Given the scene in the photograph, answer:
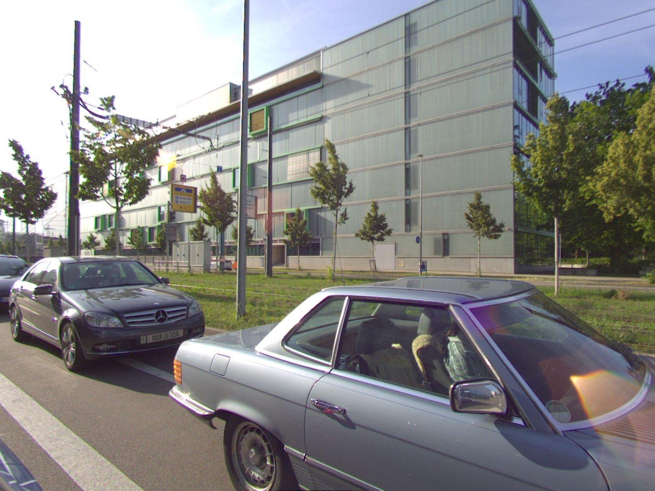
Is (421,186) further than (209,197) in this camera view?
Yes

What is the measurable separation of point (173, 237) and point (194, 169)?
4021cm

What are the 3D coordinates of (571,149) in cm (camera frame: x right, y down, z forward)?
(780, -300, 1324)

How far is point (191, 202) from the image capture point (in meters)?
36.4

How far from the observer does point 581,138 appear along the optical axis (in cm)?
1324

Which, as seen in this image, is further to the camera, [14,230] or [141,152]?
[14,230]

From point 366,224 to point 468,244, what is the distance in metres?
9.44

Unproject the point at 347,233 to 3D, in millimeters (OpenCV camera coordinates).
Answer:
(2317, -1332, 46689)

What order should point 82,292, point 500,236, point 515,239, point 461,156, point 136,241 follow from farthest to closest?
point 136,241 > point 461,156 > point 515,239 > point 500,236 > point 82,292

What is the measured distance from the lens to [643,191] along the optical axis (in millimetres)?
25581

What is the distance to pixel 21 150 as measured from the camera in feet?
62.1

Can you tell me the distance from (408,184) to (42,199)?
104ft

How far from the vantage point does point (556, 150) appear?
13195 mm

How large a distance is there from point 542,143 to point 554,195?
6.40ft

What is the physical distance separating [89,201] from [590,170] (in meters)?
16.1

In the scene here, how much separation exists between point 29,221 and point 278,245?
35806 mm

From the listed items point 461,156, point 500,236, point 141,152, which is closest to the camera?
point 141,152

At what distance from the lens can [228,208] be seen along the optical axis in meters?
26.7

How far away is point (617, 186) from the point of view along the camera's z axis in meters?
23.7

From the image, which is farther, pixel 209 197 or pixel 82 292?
pixel 209 197

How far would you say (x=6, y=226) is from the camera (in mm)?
57023

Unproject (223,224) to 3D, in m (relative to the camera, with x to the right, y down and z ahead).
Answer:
(-6.80, -1.36, 26.49)

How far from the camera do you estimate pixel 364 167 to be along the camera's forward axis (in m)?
45.4
